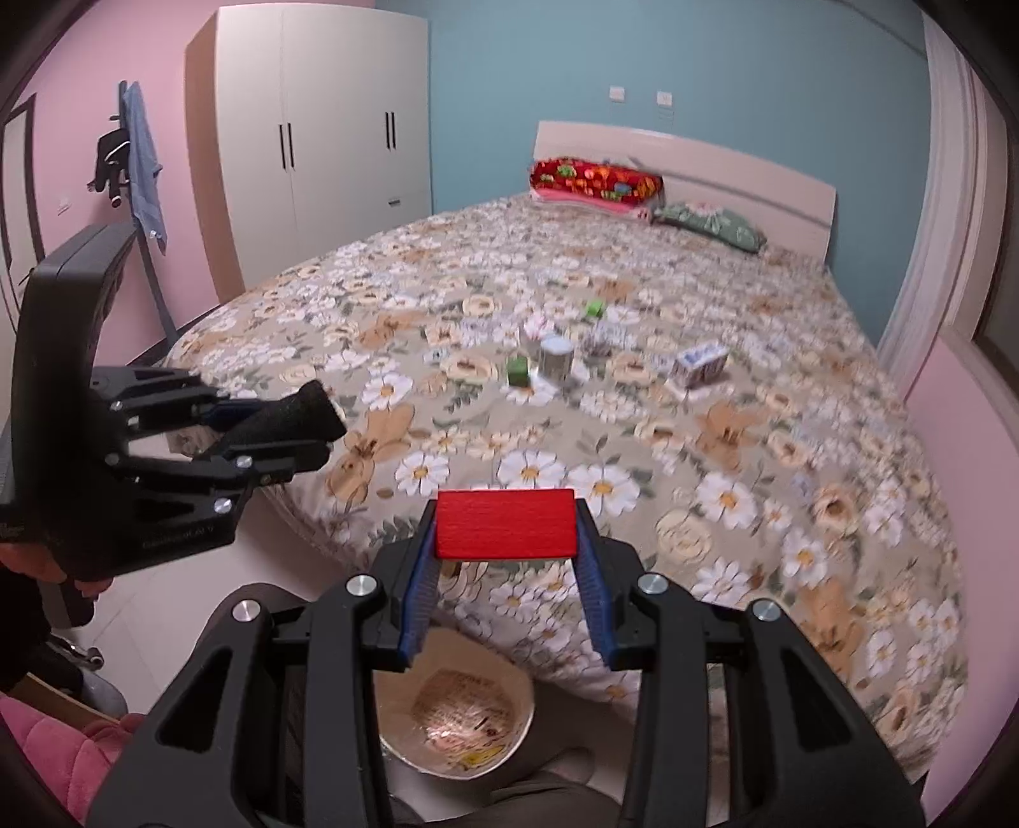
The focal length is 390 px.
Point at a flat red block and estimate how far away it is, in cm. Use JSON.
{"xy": [505, 524], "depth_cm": 10.6}
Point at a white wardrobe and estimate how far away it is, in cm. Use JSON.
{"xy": [306, 147], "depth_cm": 158.4}
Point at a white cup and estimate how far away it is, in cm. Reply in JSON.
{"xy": [556, 364], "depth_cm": 56.0}
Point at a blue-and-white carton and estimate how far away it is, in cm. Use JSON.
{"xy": [701, 365], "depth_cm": 57.1}
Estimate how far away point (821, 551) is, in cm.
34.0
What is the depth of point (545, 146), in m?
1.951
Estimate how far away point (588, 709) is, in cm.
63.1
